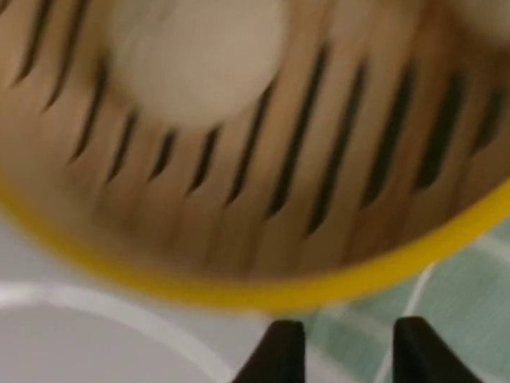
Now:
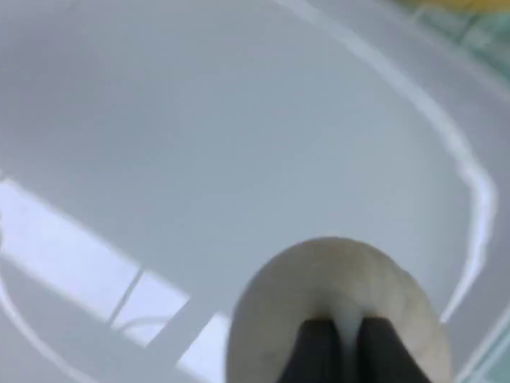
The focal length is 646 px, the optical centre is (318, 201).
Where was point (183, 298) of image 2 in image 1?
out of view
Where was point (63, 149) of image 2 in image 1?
out of view
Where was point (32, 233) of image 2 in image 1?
out of view
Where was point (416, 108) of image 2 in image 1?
out of view
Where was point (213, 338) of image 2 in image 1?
out of view
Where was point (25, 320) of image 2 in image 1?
out of view
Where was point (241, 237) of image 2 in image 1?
out of view
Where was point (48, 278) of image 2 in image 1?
out of view
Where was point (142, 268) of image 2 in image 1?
out of view
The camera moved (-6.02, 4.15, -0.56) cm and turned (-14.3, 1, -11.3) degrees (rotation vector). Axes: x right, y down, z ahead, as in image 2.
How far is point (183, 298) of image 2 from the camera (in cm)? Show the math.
Match in image 1: out of view, so can't triangulate
Depth by eye ≈ 27.9 cm
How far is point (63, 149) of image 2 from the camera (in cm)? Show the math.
Match in image 1: out of view, so can't triangulate
Depth by eye ≈ 27.8 cm
